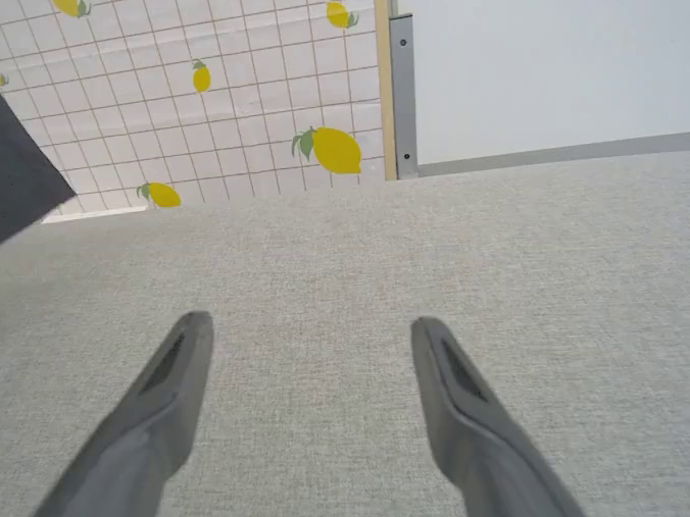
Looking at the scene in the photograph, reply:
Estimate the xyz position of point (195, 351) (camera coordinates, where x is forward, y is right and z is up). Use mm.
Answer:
(90, -27, -17)

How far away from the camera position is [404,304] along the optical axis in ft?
0.823

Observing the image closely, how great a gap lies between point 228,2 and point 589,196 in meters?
0.636

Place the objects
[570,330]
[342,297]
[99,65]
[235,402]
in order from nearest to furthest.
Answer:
[235,402] → [570,330] → [342,297] → [99,65]

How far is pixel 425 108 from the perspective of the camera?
104.0 centimetres

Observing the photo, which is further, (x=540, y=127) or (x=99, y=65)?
(x=540, y=127)

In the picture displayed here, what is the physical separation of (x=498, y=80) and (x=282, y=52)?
44.7cm

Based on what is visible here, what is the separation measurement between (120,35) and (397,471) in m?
0.831

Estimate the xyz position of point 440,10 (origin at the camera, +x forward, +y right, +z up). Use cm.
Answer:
(94.4, 17.0, 44.6)

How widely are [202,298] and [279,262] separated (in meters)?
0.051

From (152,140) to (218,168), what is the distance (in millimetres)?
126

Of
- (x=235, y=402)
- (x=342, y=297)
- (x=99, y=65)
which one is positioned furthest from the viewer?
(x=99, y=65)

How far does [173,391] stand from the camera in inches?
3.10

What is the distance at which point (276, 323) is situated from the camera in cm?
24.5

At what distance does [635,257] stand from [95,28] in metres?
0.821

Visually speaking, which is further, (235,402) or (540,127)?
(540,127)

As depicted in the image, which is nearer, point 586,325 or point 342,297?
point 586,325

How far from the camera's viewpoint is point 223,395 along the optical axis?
0.209 metres

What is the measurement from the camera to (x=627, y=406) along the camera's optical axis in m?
0.195

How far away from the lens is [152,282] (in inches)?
11.38

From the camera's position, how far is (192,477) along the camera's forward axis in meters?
0.176

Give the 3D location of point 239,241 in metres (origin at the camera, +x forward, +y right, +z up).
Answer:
(0.328, -0.069, 0.011)

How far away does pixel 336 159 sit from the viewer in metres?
0.897
